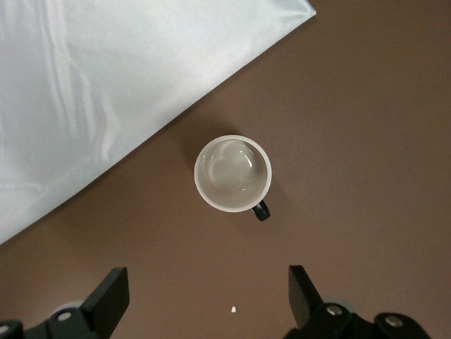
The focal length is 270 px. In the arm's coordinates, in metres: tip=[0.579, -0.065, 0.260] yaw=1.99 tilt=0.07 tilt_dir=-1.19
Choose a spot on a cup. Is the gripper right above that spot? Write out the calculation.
Cup: at (232, 169)
Where the gripper would land: (229, 190)
Error right in the image ≈ 0.005 m
Error up in the image ≈ 0.033 m
Image right, in the arm's axes = (cos(yaw), sin(yaw)) = (cos(1.99), sin(1.99)) = (-0.407, 0.913)
Image up, in the arm's axes = (-sin(yaw), cos(yaw)) = (-0.913, -0.407)
Move = error right × image right + error up × image up = 0.005 × (-0.407, 0.913) + 0.033 × (-0.913, -0.407) = (-0.032, -0.009) m
New position = tip + move = (0.579, -0.065) + (-0.032, -0.009) = (0.547, -0.074) m
Distance to move = √((-0.032)² + (-0.009)²) = 0.033 m
Lined up (within 0.02 m)? 0.033 ≥ 0.02, so no
